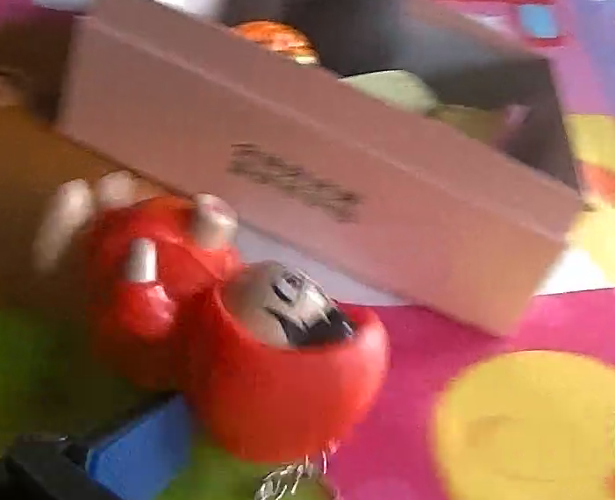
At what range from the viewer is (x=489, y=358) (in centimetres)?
23.7

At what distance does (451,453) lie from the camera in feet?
0.639

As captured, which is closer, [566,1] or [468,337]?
[468,337]

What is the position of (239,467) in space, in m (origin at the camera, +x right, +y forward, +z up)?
(-0.019, 0.168, -0.058)

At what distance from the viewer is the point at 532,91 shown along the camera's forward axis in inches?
14.30

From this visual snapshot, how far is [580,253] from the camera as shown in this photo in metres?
0.315

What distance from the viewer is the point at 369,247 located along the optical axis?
241mm

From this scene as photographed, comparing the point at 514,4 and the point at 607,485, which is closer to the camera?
the point at 607,485

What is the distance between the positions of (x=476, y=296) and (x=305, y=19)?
6.86 inches

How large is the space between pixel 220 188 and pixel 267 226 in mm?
23

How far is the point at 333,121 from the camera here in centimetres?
22.0

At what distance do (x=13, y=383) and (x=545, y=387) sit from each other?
0.185 meters

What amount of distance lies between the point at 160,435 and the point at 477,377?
0.142 meters

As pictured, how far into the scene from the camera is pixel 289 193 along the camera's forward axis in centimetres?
23.8

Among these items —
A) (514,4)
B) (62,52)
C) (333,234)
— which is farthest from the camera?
(514,4)

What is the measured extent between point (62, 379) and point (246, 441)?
7.4 centimetres

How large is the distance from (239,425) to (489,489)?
0.105m

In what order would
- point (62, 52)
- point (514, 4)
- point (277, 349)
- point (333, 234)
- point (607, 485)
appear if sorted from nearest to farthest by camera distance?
point (277, 349) → point (607, 485) → point (333, 234) → point (62, 52) → point (514, 4)

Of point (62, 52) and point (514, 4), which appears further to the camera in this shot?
point (514, 4)

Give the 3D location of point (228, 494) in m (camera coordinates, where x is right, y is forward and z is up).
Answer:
(-0.022, 0.160, -0.063)

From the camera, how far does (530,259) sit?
0.226m

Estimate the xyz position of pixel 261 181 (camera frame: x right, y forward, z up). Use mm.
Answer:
(-17, 238, 25)

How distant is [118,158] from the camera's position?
0.252 metres
